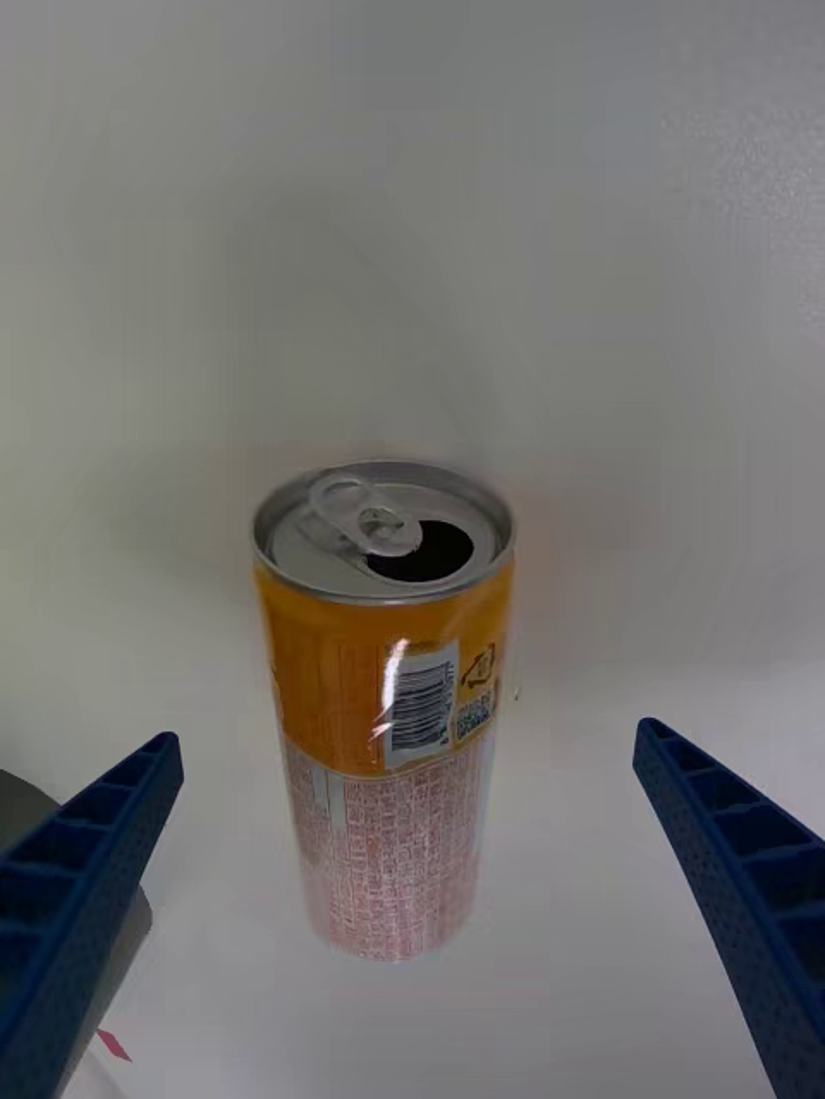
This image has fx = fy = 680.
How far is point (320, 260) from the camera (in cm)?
13.8
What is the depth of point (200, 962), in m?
0.37
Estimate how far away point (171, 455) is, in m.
0.18
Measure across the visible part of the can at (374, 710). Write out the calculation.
Real size: about 4.6 cm
Edges: (279, 710), (495, 710)
Size in the image = 495 - 279 = 216 px
